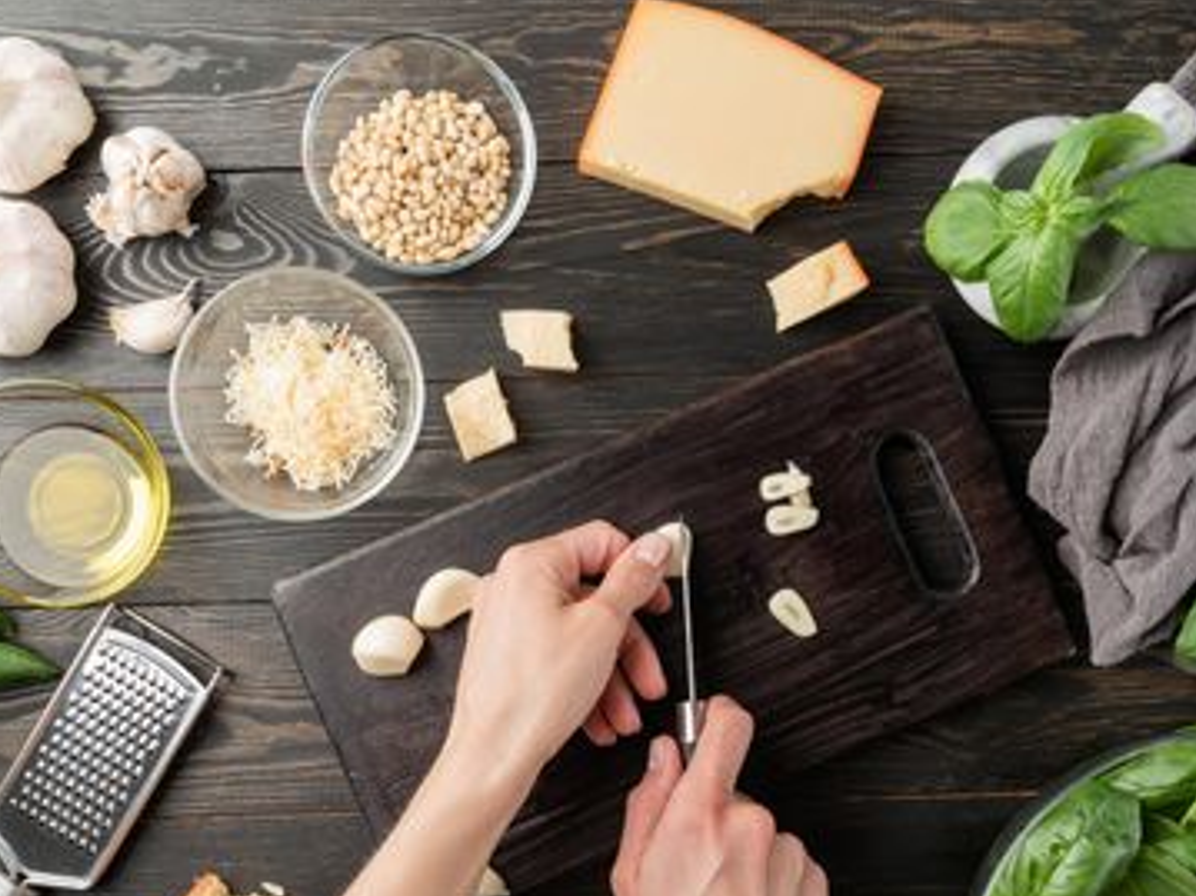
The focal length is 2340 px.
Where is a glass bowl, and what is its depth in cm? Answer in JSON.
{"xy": [218, 361], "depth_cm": 95.8}
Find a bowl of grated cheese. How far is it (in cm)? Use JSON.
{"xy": [298, 394], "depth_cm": 93.9}
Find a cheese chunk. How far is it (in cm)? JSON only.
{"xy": [724, 114], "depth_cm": 95.8}
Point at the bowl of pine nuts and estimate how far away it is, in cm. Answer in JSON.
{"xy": [418, 154], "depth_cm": 95.9}
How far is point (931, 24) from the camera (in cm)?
97.2
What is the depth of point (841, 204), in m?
0.97
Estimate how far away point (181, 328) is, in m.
0.95
